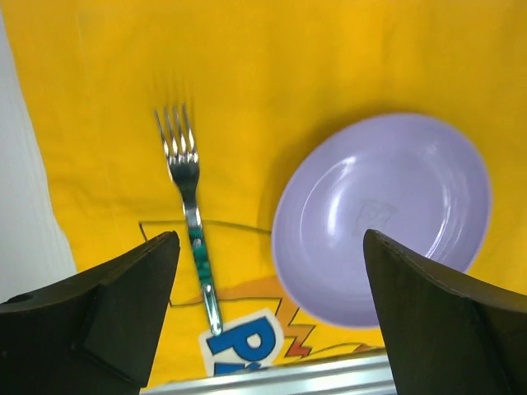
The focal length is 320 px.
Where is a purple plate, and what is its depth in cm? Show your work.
Position in the image: (401, 176)
Edge pixels: (279, 276), (479, 154)
Apparent size = √((479 - 279)² + (276 - 154)²) = 234 px
Real size ≈ 19.5 cm
Depth = focal length · real size / apparent size = 320 · 19.5 / 234 = 26.7 cm
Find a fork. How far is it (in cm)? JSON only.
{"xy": [182, 156], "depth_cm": 25.0}
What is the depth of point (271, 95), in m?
0.25
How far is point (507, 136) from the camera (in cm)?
28.9
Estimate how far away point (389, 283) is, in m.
0.12
